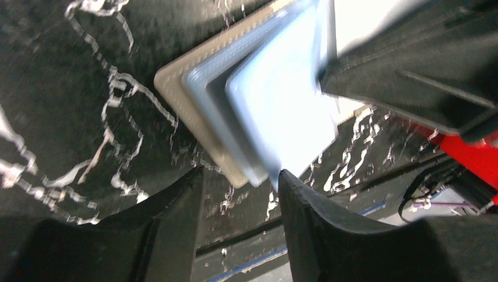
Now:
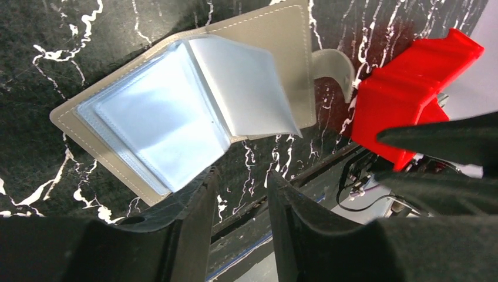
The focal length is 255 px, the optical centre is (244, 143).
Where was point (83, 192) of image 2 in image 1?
[121, 179]
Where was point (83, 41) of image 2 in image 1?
out of view
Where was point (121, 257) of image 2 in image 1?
on the gripper
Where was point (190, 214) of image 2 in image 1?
on the gripper
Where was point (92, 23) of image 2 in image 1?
out of view
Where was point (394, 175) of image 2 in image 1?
moved
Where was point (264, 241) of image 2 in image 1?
hidden
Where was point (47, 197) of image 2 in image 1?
[81, 180]
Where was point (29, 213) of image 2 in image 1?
[62, 195]
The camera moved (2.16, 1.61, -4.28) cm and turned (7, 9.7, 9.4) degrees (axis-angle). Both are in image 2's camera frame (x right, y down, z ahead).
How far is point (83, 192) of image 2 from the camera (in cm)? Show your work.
In image 1: (121, 179)
Lens distortion: small
Without the rotation = (121, 179) rotated by (-7, -9.7, -9.4) degrees = (69, 244)
Shift in y = 244 - 192 = 52 px
Pixels from centre = 244 - 143 = 101 px
Depth = (focal length × move down - pixels from centre × move ahead) / shift = (255 × 1.61 - 101 × (-4.28)) / 52 = (410.55 - (-432.28)) / 52 = 842.83 / 52 = 16.2 cm
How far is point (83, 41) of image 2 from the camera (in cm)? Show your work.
In image 1: out of view, so can't triangulate
Estimated depth ≈ 12.6 cm
